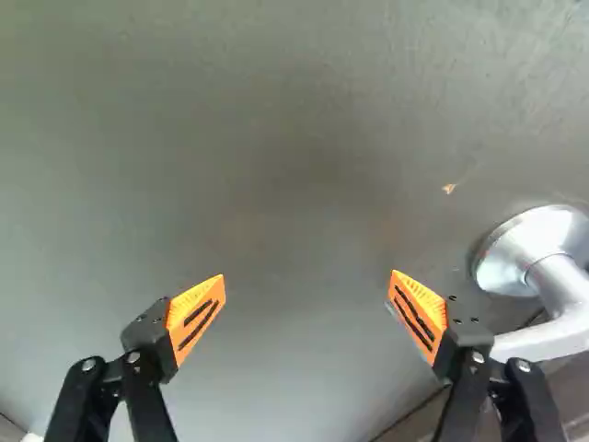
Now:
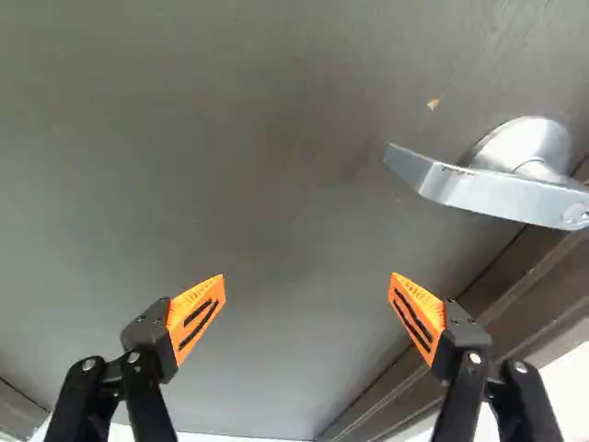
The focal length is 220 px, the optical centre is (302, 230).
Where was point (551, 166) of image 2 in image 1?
[575, 260]
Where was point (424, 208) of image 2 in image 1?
[435, 287]
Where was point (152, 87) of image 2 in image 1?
[145, 157]
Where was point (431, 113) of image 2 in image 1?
[446, 198]
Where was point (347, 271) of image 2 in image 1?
[347, 340]
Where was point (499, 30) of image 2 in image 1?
[528, 121]
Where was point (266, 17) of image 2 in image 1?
[269, 99]
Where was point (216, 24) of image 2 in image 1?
[216, 103]
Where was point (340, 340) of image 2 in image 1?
[336, 404]
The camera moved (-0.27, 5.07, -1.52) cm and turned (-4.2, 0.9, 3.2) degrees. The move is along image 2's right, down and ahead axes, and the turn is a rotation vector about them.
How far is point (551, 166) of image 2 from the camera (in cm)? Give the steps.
In image 1: (575, 260)
Lens distortion: too large to triangulate
Estimated depth ≈ 17.1 cm
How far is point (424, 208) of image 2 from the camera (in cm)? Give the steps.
In image 1: (435, 287)
Lens distortion: small
Corrected for the turn = (435, 287) rotated by (4.2, -0.9, -3.2) degrees = (431, 262)
Shift in y = 262 - 208 = 54 px
Pixels from centre = 262 - 230 = 32 px
Depth = (focal length × move down - pixels from centre × move ahead) / shift = (220 × 5.07 - 32 × (-1.52)) / 54 = (1115.4 - (-48.64)) / 54 = 1164.04 / 54 = 21.6 cm
